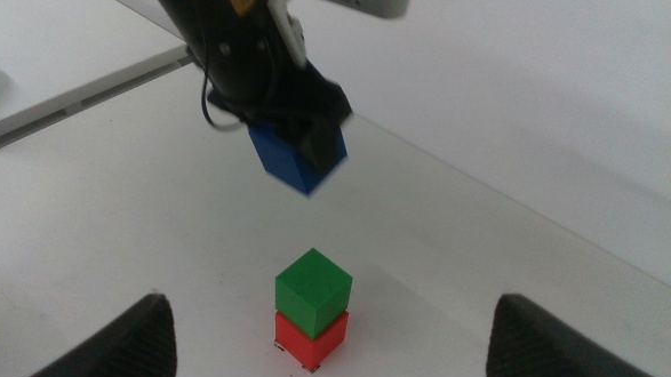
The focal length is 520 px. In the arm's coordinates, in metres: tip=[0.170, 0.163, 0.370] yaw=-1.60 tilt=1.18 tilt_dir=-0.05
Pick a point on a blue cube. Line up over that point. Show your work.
Blue cube: pixel (296, 157)
Going straight down, the gripper lands: below the image
Error right in the image ≈ -0.007 m
Error up in the image ≈ 0.210 m
Image right, in the arm's axes = (cos(yaw), sin(yaw)) = (cos(-1.60), sin(-1.60)) = (-0.029, -1.000)
Image up, in the arm's axes = (-sin(yaw), cos(yaw)) = (1.000, -0.029)
Move = error right × image right + error up × image up = -0.007 × (-0.029, -1.000) + 0.210 × (1.000, -0.029) = (0.210, 0.001) m
New position = tip + move = (0.170, 0.163) + (0.210, 0.001) = (0.380, 0.164) m
Length of the move = √(0.210² + 0.001²) = 0.210 m
Already lined up (within 0.02 m)? 0.210 ≥ 0.02, so no
